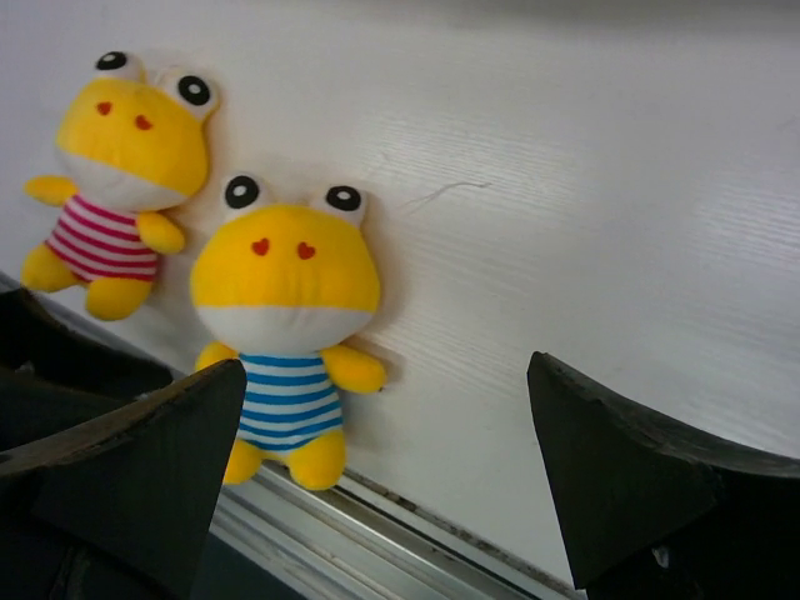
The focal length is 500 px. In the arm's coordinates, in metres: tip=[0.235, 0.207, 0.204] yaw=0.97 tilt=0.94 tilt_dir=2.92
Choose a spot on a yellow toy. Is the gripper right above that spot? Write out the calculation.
Yellow toy: at (129, 140)
Going straight down, the gripper lands at: (524, 326)
Offset right in the picture: about -0.259 m
Offset up in the picture: about 0.133 m
Picture right, in the arm's axes = (cos(yaw), sin(yaw)) = (cos(0.97), sin(0.97)) = (0.565, 0.825)
Picture up, in the arm's axes = (-sin(yaw), cos(yaw)) = (-0.825, 0.565)
Move = offset right * picture right + offset up * picture up = -0.259 * (0.565, 0.825) + 0.133 * (-0.825, 0.565) = (-0.256, -0.139) m
New position = tip + move = (0.235, 0.207) + (-0.256, -0.139) = (-0.021, 0.068) m
Distance to move = sqrt((-0.256)^2 + (-0.139)^2) = 0.291 m
Lined up (within 0.02 m)? 0.291 >= 0.02, so no
